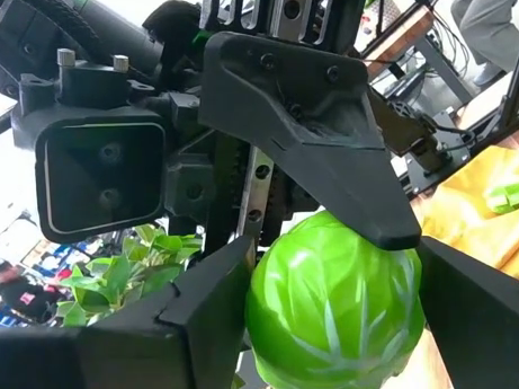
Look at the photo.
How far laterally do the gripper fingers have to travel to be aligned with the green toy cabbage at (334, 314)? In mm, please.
4 mm to the left.

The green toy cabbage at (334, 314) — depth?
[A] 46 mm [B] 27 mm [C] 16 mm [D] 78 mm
D

